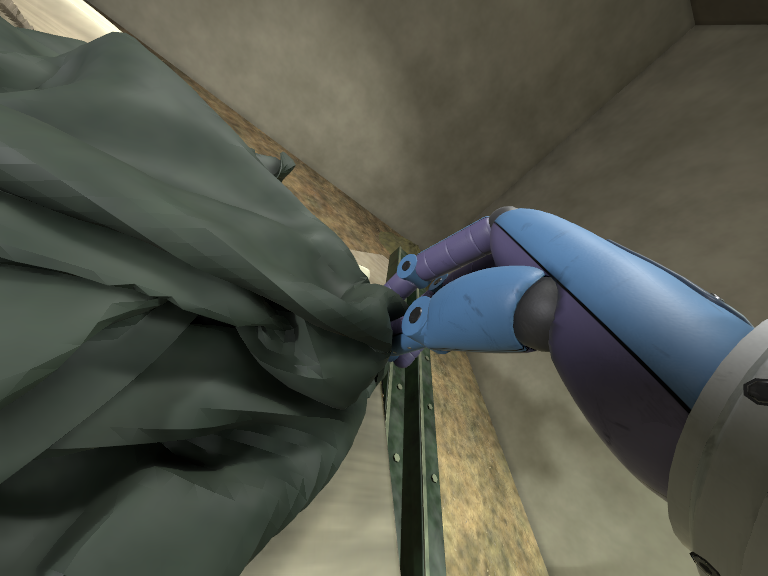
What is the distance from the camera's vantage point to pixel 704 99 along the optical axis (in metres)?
1.841

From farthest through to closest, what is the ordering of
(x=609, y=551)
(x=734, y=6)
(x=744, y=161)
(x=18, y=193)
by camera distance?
(x=734, y=6), (x=744, y=161), (x=609, y=551), (x=18, y=193)

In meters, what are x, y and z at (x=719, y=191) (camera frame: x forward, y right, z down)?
(1.570, 1.863, -0.536)

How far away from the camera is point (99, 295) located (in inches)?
2.82

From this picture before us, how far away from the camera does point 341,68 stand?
208.5 centimetres

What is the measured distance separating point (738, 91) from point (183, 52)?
3.562 metres

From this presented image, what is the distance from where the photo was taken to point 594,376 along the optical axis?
2.41 inches

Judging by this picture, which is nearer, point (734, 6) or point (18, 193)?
point (18, 193)

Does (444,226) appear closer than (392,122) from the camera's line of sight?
No

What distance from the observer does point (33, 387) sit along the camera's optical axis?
2.42 inches

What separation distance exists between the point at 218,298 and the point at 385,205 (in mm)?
2887

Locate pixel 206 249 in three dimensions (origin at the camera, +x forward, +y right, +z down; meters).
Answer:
(0.084, -0.052, -0.011)

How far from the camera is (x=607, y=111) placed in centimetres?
237.4

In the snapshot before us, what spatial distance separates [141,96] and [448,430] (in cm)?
175.1

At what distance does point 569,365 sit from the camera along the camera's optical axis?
0.220 ft

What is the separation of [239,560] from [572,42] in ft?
10.341

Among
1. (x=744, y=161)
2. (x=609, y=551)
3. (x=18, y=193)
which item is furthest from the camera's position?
(x=744, y=161)

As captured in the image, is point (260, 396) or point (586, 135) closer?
point (260, 396)

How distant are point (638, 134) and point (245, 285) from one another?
2979 mm

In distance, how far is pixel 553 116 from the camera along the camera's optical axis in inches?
96.43

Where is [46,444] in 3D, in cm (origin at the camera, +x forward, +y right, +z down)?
(6.6, -7.8, 3.6)

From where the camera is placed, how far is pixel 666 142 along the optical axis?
1901 mm

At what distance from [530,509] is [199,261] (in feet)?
6.975
